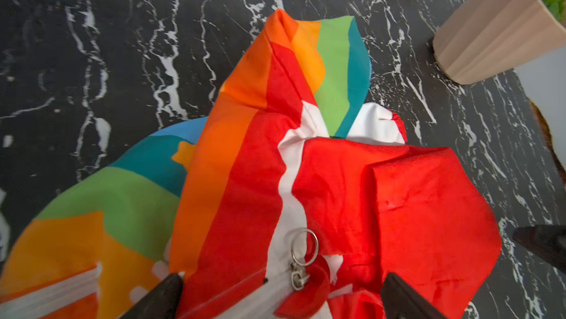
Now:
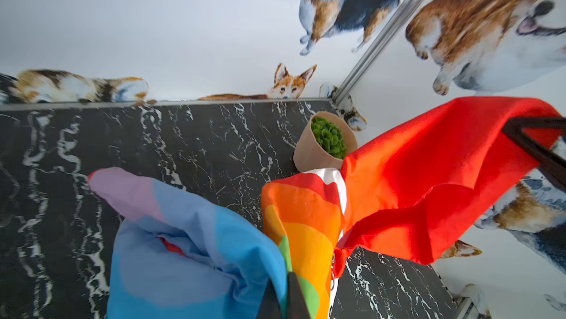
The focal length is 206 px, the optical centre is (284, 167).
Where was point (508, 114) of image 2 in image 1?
moved
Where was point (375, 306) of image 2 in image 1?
[523, 279]
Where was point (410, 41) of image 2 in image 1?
out of view
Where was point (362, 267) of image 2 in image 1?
[511, 222]
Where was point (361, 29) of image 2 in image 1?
out of view
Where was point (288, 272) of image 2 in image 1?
moved
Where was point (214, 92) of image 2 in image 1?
out of view
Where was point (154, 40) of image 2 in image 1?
out of view
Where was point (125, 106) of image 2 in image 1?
out of view
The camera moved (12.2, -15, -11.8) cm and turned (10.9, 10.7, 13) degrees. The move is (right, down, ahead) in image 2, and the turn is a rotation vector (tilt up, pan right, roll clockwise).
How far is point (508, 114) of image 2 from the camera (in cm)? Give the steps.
Match in image 1: it moved, so can't triangulate
Depth by eye ≈ 19.5 cm
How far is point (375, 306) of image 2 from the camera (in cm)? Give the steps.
Match in image 1: (523, 279)
Lens distortion: small, but non-square pixels can throw off triangulation
Depth by eye ≈ 45.2 cm
